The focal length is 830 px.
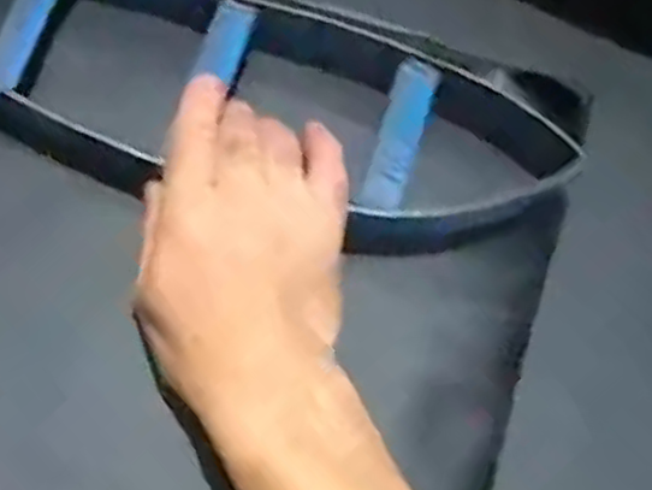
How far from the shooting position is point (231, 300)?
1.075 feet

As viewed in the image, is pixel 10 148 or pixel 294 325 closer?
pixel 294 325

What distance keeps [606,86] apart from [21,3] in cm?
31.2

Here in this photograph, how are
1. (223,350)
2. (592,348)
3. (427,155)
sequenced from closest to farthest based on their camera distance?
1. (223,350)
2. (427,155)
3. (592,348)

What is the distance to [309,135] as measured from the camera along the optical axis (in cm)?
39.1

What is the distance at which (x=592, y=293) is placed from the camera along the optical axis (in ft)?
1.499

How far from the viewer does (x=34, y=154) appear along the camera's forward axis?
0.387 meters

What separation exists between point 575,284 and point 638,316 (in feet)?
0.106

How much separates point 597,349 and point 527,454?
64mm

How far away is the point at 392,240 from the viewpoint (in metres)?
0.384

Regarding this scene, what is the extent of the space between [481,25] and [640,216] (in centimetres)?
13.7

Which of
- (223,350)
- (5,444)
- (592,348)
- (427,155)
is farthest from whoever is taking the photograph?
(592,348)

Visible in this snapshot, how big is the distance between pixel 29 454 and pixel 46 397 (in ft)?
0.082

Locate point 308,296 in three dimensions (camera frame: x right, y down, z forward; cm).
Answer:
(-0.8, 2.0, 34.0)

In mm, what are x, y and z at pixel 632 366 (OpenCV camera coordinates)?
(149, 59, 446)

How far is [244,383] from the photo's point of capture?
0.320m

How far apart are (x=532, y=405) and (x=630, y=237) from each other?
0.100 meters

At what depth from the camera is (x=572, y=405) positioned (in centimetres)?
44.6

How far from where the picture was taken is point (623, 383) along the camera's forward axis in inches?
17.48

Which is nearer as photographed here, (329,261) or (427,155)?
(329,261)

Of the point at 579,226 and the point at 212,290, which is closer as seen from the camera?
the point at 212,290

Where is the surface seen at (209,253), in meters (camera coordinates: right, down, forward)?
(-0.047, 0.003, 0.332)

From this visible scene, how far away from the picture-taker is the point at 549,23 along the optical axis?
1.595 ft
